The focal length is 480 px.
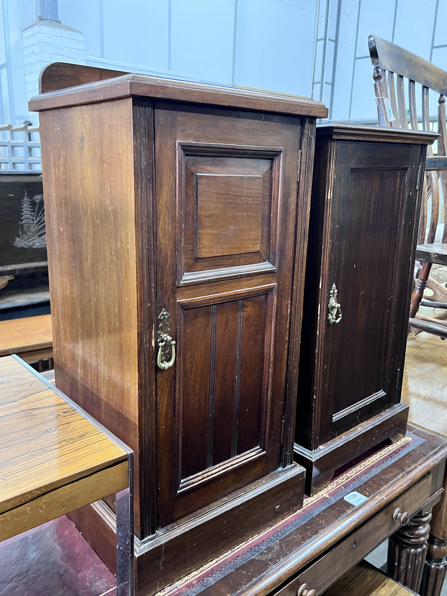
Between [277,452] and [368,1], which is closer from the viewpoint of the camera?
[277,452]

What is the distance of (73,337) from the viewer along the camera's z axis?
3.37 ft

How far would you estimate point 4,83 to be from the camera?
3744 mm

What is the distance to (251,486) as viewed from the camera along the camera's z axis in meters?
1.07

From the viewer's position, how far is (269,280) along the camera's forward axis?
3.27 ft

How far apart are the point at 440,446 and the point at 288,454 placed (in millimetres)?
628

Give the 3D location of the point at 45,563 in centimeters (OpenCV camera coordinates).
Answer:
(-38, 56, 102)

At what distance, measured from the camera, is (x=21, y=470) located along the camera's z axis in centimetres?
69

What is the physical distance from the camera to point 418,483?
1.43 metres

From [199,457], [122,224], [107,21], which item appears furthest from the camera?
[107,21]

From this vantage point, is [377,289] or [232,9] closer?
[377,289]

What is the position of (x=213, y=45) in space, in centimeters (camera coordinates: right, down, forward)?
(-10, -262, 497)

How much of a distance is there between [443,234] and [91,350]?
6.29 feet

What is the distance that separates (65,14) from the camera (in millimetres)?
3936

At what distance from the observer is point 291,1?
18.8ft

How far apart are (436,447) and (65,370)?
1.13 meters

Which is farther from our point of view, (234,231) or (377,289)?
(377,289)

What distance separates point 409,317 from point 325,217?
3.90ft

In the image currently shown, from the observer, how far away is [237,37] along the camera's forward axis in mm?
5250

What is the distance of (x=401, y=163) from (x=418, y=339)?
68.2 inches

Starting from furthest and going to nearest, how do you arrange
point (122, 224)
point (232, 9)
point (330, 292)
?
point (232, 9), point (330, 292), point (122, 224)

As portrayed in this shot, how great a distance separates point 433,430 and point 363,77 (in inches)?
221

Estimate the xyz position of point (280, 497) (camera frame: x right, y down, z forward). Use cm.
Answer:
(13, 47, 112)
